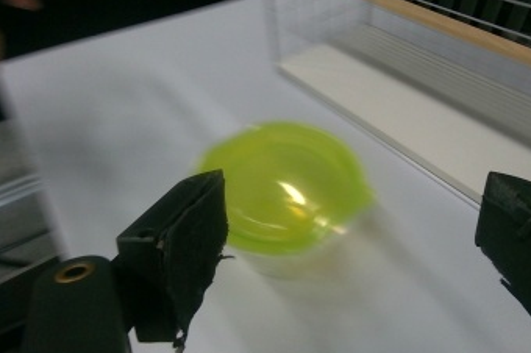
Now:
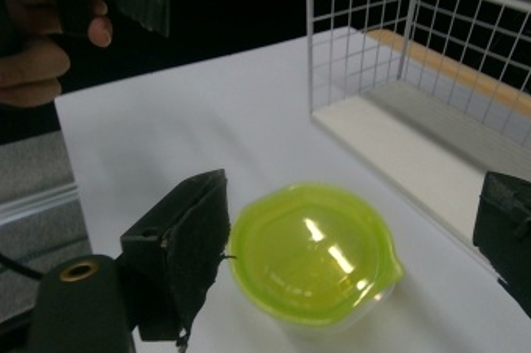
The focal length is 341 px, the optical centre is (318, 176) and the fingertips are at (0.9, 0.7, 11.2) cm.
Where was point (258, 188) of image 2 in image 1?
[219, 132]
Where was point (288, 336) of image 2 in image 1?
[263, 277]
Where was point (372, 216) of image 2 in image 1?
[340, 151]
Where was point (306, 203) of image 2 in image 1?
[270, 141]
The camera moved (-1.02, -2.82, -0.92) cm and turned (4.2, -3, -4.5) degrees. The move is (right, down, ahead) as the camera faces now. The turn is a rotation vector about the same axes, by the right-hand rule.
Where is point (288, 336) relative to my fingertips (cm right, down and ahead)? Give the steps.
In image 1: (263, 277)
Lens distortion: small
With the camera's turn undone = (263, 277) rotated by (-4.2, 3, 4.5) degrees = (271, 300)
Shift in y = 300 - 336 = -36 px
Pixels from centre = 300 - 176 = 124 px
Depth = (focal length · move down - pixels from centre · move ahead) / shift = (341 · (-2.82) - 124 · (-0.92)) / (-36) = (-961.62 - (-114.08)) / (-36) = -847.54 / (-36) = 23.5 cm
Right of the camera = (x - centre x) · depth / focal length = (288 - 318) · 23.5 / 341 = -2.1 cm
Down from the camera = (y - centre y) · depth / focal length = (336 - 176) · 23.5 / 341 = 11.0 cm
From the fingertips = (right, down, depth) - fingertips = (-2.1, 11.0, 23.5) - (0.9, 0.7, 11.2) = (-3.0, 10.3, 12.3) cm
Would the fingertips close on that exact spot? no
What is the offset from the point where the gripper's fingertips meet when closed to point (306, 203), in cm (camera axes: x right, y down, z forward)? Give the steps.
In image 1: (270, 141)
Lens distortion: small
With the camera's turn undone = (270, 141) rotated by (-4.2, 3, 4.5) degrees = (290, 163)
Shift in y = 163 - 203 = -40 px
Pixels from centre = 163 - 176 = -13 px
Depth = (focal length · move down - pixels from centre · move ahead) / shift = (341 · (-2.82) - (-13) · (-0.92)) / (-40) = (-961.62 - 11.96) / (-40) = -973.58 / (-40) = 24.3 cm
Right of the camera = (x - centre x) · depth / focal length = (306 - 318) · 24.3 / 341 = -0.9 cm
Down from the camera = (y - centre y) · depth / focal length = (203 - 176) · 24.3 / 341 = 1.9 cm
From the fingertips = (right, down, depth) - fingertips = (-0.9, 1.9, 24.3) - (0.9, 0.7, 11.2) = (-1.8, 1.2, 13.1) cm
Would the fingertips close on that exact spot? no
